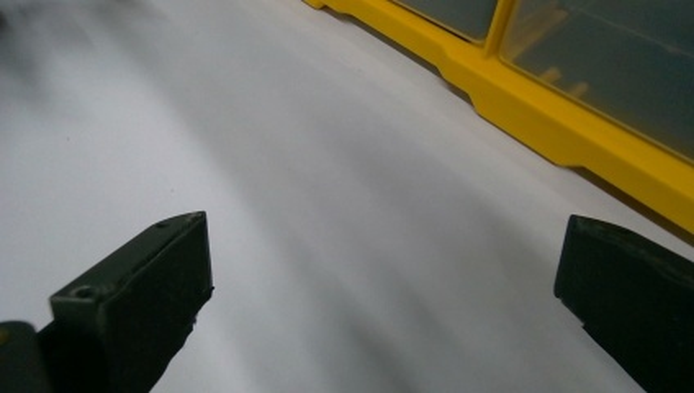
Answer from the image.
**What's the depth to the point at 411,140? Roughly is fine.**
184 mm

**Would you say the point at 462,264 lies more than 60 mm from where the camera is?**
yes

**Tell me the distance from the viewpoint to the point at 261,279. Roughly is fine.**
149 mm

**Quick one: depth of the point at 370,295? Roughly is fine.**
143 mm

